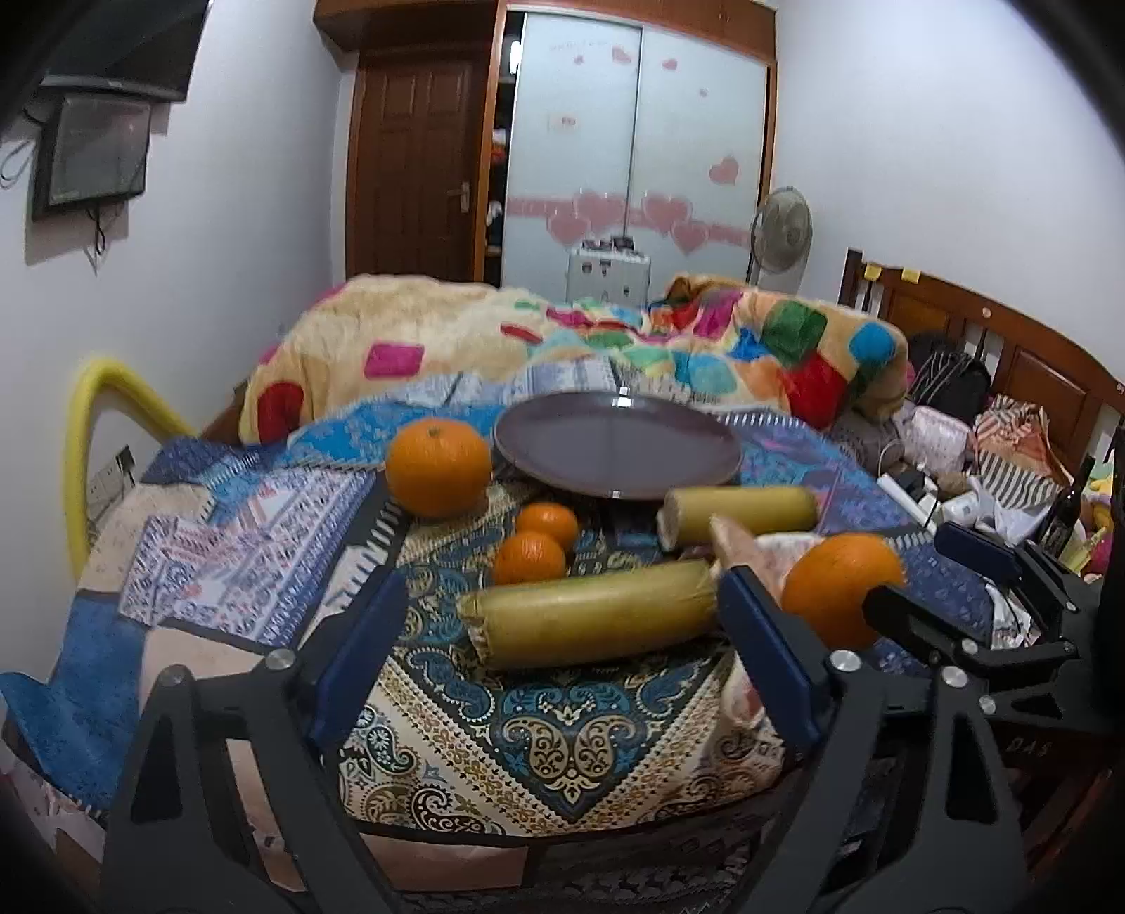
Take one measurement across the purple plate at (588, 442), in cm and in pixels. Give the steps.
Actual span ≈ 19.0 cm
Edges: (494, 433), (740, 456)
Span in the image = √((740 − 494)² + (456 − 433)²) = 247 px
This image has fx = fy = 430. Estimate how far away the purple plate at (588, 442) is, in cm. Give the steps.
Distance from the camera = focal length × actual span ÷ span in the image = 430 × 19.0 ÷ 247 = 33.1 cm
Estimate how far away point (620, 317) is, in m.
1.147
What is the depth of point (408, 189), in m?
2.207
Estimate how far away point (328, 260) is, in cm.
229.6
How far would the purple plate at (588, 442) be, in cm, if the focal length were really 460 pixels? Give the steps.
Distance from the camera = focal length × actual span ÷ span in the image = 460 × 19.0 ÷ 247 = 35.4 cm
